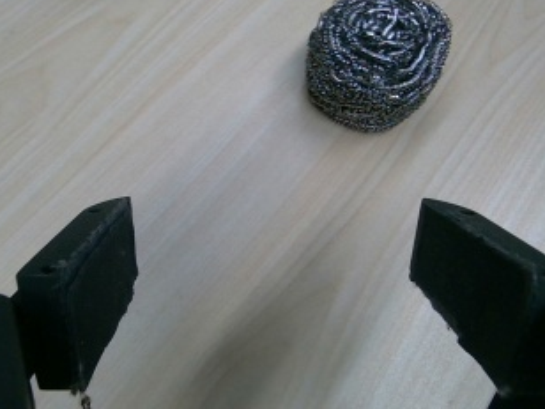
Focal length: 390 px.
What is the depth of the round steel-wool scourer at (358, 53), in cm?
15.8
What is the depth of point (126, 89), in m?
0.195
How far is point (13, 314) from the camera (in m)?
0.063
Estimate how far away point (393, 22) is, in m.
0.154
